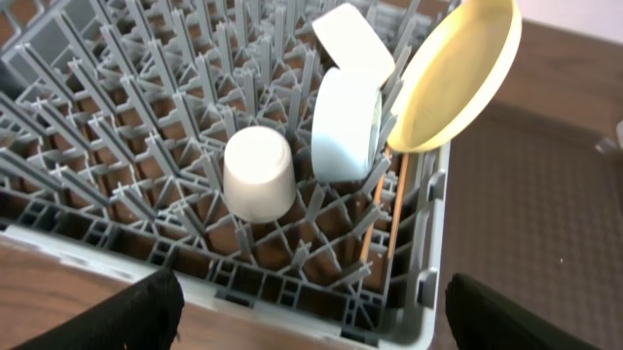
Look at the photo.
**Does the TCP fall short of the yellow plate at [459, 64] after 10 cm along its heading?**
Yes

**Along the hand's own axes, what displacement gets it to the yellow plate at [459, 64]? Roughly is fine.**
Right by 0.16 m, up by 0.03 m and forward by 0.30 m

